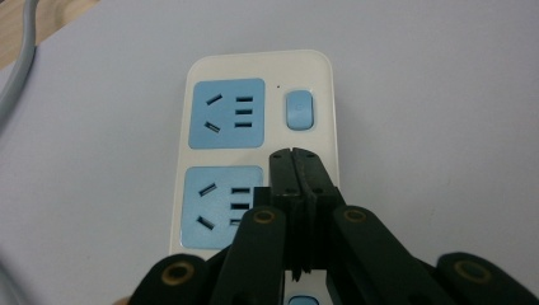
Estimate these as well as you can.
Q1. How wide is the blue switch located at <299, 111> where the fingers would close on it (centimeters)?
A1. approx. 1.2 centimeters

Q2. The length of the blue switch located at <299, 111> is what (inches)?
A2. approx. 0.7 inches

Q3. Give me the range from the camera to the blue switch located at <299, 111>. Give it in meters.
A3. approx. 0.121 meters

